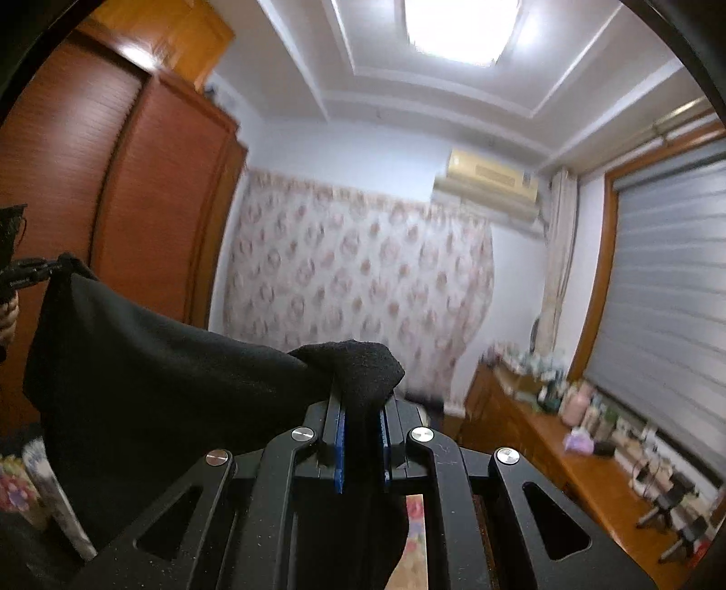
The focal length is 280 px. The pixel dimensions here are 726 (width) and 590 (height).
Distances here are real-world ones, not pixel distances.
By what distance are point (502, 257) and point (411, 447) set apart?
2.400 meters

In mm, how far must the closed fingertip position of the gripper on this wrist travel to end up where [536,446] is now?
1432

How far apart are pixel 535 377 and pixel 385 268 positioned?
136.3 centimetres

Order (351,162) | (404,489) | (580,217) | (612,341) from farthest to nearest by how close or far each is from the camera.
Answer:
(351,162) > (580,217) > (612,341) > (404,489)

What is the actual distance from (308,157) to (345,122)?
1.532 feet

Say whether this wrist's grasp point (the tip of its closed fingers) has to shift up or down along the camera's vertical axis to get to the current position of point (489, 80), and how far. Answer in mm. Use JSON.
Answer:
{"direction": "up", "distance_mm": 1479}

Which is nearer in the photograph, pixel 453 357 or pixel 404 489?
pixel 404 489

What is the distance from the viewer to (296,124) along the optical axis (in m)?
2.216

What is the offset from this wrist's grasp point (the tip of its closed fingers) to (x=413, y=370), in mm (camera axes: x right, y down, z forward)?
(391, 442, 2144)

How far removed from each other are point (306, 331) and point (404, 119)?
1939mm

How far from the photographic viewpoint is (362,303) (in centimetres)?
228.7

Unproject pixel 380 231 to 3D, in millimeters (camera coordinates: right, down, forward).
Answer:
(120, -623, 2221)

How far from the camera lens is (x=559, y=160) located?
1620 mm

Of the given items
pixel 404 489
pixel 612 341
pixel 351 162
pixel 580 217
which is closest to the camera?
pixel 404 489

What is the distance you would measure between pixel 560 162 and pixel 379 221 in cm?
157.4

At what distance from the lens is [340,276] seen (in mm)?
2285

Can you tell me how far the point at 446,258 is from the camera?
2190 mm

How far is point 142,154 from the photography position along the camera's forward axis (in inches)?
30.26

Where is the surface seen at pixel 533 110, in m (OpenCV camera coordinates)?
(1.125, -1.333, 1.326)

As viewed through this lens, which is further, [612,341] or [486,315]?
[486,315]

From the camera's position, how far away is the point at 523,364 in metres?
1.744

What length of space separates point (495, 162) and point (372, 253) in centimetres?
129.4

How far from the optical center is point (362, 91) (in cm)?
174.8

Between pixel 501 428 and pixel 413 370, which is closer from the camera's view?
pixel 501 428

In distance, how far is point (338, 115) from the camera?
2135 mm

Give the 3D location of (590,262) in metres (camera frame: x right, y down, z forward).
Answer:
(1.534, -0.326, 1.504)

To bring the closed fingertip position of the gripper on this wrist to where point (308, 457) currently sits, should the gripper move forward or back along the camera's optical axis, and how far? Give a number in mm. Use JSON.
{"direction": "back", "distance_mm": 57}
